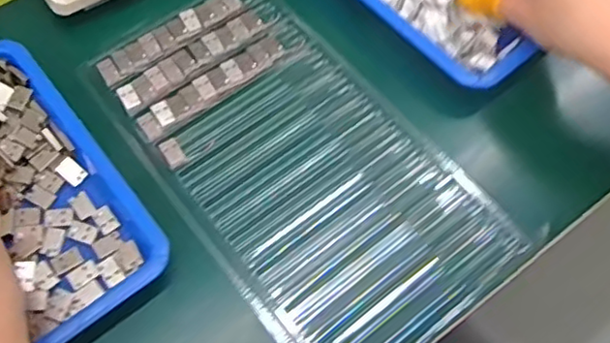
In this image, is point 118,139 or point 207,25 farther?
point 207,25

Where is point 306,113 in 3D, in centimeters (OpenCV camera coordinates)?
(0.0, -4.2, 45.8)

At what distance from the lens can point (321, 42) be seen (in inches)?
18.84

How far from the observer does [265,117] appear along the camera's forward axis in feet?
1.49

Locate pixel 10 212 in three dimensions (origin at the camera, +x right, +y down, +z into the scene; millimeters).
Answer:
(-192, 27, 389)

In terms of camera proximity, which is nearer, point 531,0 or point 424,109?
point 531,0

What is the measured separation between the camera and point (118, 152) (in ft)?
1.38

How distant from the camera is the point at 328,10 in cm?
51.6

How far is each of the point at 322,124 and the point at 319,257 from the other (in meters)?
0.10

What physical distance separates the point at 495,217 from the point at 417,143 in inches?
2.73

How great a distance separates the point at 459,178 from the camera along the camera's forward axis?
1.427 feet

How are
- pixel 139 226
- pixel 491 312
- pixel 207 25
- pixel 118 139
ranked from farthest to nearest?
pixel 491 312
pixel 207 25
pixel 118 139
pixel 139 226

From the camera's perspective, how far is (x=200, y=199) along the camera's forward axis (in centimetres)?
41.5

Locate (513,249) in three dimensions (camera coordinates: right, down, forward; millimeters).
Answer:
(132, 49, 426)

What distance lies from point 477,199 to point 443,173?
2.7cm

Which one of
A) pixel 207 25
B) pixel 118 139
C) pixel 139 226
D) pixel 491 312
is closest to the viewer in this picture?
pixel 139 226

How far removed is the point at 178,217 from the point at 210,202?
0.077 ft

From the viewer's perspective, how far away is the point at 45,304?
0.37 metres

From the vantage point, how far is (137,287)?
1.192 ft

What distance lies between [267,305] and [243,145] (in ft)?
0.38

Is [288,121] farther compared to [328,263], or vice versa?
[288,121]

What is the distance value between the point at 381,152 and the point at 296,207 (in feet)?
0.24

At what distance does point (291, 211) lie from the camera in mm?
426
